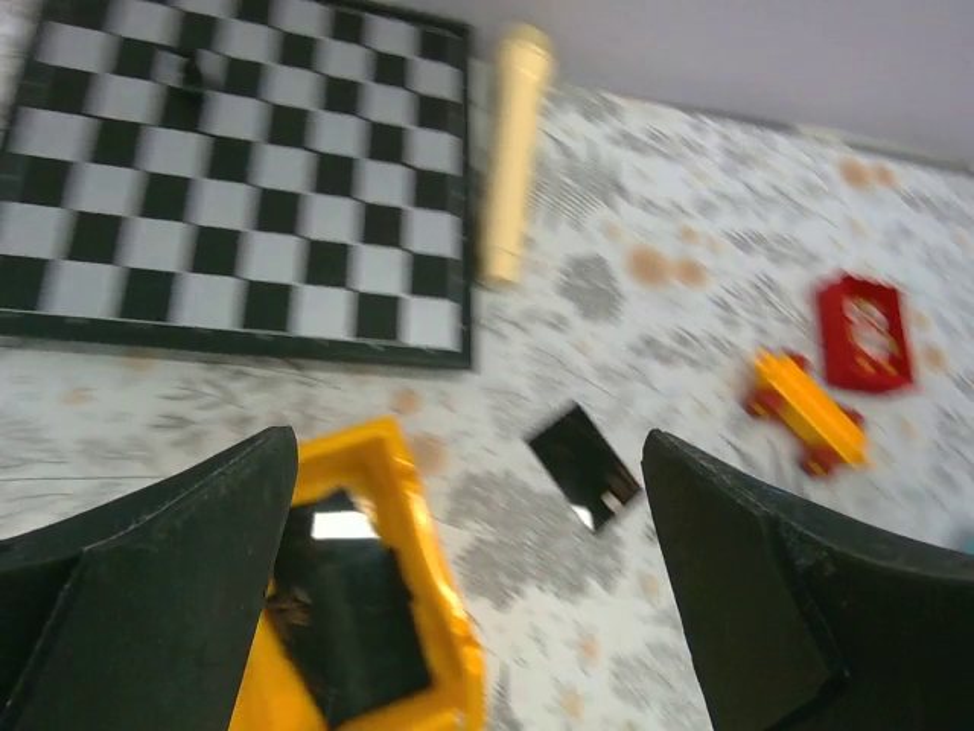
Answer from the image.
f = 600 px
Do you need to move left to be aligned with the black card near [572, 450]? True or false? false
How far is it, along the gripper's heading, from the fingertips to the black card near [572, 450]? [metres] 0.151m
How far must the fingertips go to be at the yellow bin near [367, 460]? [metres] 0.225m
